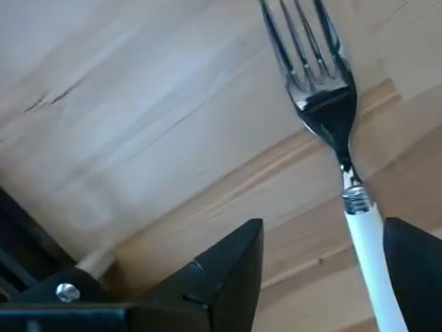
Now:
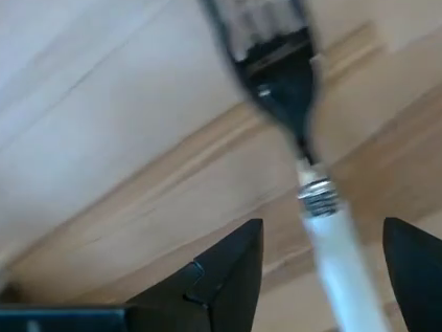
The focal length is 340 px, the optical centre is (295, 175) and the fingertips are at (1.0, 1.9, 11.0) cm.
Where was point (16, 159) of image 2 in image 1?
[127, 174]
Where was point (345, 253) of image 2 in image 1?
[371, 252]
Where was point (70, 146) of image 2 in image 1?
[169, 163]
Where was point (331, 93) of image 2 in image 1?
[363, 126]
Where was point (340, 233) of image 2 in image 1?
[369, 229]
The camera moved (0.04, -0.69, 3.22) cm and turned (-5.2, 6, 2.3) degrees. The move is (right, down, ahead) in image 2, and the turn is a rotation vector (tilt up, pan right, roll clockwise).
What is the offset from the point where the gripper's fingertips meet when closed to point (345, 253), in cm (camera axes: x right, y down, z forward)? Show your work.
Match in image 1: (371, 252)
Lens distortion: small
With the camera's turn undone = (371, 252) rotated by (5.2, -6, -2.3) degrees = (336, 217)
Parallax in y = 217 - 253 = -36 px
Pixels from centre = 217 - 175 = 42 px
Depth = (focal length * move down - pixels from centre * move ahead) / parallax = (340 * (-0.69) - 42 * 3.22) / (-36) = (-234.6 - 135.24) / (-36) = -369.84 / (-36) = 10.3 cm
Right of the camera = (x - centre x) * depth / focal length = (345 - 295) * 10.3 / 340 = 1.5 cm
Down from the camera = (y - centre y) * depth / focal length = (253 - 175) * 10.3 / 340 = 2.4 cm
From the fingertips = (right, down, depth) - fingertips = (1.5, 2.4, 10.3) - (1.0, 1.9, 11.0) = (0.5, 0.5, -0.7) cm
Between the fingers? yes
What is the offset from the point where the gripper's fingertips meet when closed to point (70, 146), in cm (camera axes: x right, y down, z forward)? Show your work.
Match in image 1: (169, 163)
Lens distortion: small
With the camera's turn undone = (169, 163) rotated by (5.2, -6, -2.3) degrees = (125, 137)
Parallax in x = 125 - 70 = 55 px
Pixels from centre = 125 - 295 = -170 px
Depth = (focal length * move right - pixels from centre * move ahead) / parallax = (340 * 0.04 - (-170) * 3.22) / 55 = (13.6 - (-547.4)) / 55 = 561 / 55 = 10.2 cm
Right of the camera = (x - centre x) * depth / focal length = (70 - 295) * 10.2 / 340 = -6.8 cm
Down from the camera = (y - centre y) * depth / focal length = (146 - 175) * 10.2 / 340 = -0.9 cm
From the fingertips = (right, down, depth) - fingertips = (-6.8, -0.9, 10.2) - (1.0, 1.9, 11.0) = (-7.8, -2.8, -0.8) cm
Between the fingers? no
